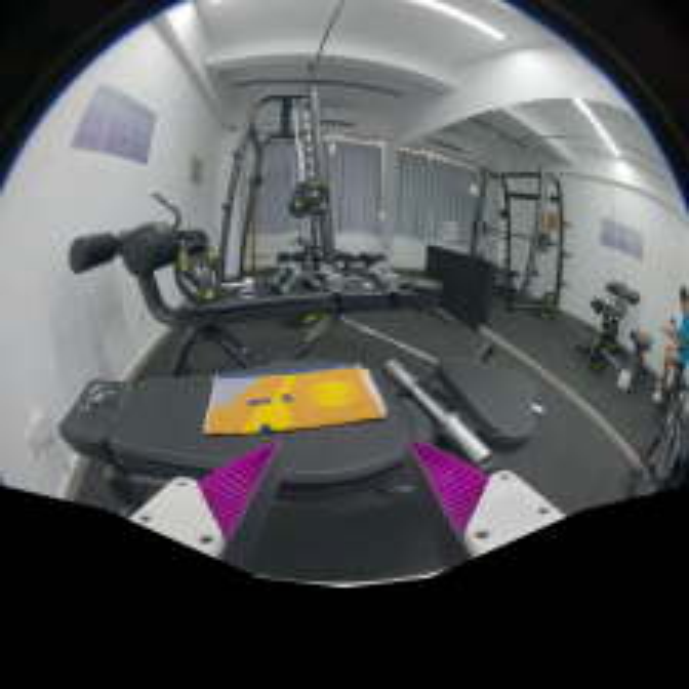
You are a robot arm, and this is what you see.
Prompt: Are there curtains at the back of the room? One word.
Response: Yes

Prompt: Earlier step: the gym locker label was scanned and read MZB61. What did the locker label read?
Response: The locker label read MZB61.

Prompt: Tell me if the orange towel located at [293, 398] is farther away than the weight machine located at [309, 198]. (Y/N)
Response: N

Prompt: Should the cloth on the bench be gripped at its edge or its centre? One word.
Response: Edge

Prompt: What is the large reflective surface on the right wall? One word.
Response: Mirror

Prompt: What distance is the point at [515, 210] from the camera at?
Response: roughly 4.01 m

